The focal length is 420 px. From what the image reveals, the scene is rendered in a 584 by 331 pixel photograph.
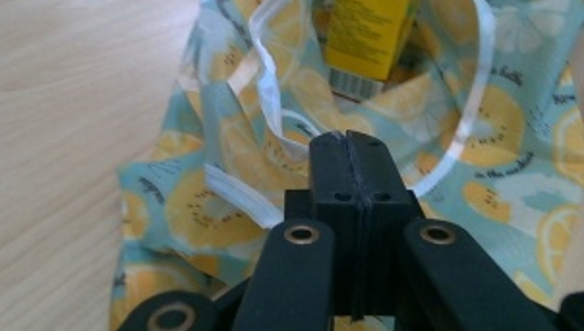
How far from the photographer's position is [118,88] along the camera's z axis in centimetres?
27.4

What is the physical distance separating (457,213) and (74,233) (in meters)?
0.190

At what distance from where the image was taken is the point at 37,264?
20.0 centimetres

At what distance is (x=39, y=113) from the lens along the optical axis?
257mm

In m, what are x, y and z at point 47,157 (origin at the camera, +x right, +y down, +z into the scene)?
(-0.137, -0.004, 0.237)

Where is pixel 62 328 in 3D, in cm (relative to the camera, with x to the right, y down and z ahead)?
(-9.8, 6.9, 18.3)

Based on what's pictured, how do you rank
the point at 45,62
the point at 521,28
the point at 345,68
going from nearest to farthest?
the point at 521,28 < the point at 345,68 < the point at 45,62

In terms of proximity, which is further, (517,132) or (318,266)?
(517,132)

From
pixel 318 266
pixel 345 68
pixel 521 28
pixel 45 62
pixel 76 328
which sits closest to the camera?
pixel 318 266

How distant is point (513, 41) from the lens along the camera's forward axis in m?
0.223

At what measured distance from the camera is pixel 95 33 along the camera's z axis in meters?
0.307

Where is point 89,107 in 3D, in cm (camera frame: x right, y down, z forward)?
(-12.6, -3.6, 26.2)

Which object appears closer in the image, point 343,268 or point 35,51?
point 343,268

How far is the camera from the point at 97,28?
31.1cm

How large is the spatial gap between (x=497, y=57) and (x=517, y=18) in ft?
0.073

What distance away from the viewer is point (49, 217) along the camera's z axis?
0.704 feet

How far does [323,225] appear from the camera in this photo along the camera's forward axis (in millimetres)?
76

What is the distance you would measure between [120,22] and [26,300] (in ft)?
0.698

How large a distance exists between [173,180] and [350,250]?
0.142 metres

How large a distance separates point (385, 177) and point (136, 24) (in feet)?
0.950

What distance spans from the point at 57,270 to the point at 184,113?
0.100 meters

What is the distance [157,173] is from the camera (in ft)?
0.689

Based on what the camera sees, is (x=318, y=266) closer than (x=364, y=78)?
Yes
